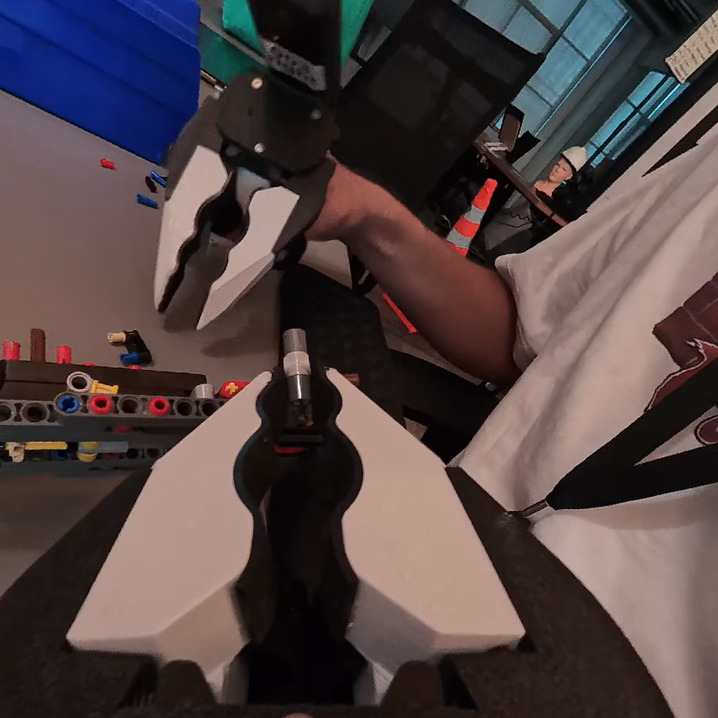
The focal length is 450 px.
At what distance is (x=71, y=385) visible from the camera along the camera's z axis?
0.402ft

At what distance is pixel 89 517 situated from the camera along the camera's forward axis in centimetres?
7.5

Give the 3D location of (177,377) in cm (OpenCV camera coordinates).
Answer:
(-6.6, 0.8, 15.8)

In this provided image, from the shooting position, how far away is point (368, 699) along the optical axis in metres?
0.160

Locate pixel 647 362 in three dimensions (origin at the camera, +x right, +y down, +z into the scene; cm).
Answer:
(15.8, 0.7, 27.7)

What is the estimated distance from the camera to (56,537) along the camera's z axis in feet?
0.513

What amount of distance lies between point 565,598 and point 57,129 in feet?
1.575

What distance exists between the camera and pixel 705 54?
124.59 inches

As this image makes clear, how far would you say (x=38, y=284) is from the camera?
246 mm

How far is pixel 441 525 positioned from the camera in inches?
3.19

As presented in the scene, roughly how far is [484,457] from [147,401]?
0.774 ft

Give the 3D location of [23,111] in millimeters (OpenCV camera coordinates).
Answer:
(-273, -195, 373)

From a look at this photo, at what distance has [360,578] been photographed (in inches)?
2.67

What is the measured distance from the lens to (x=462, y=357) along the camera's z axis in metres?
0.475
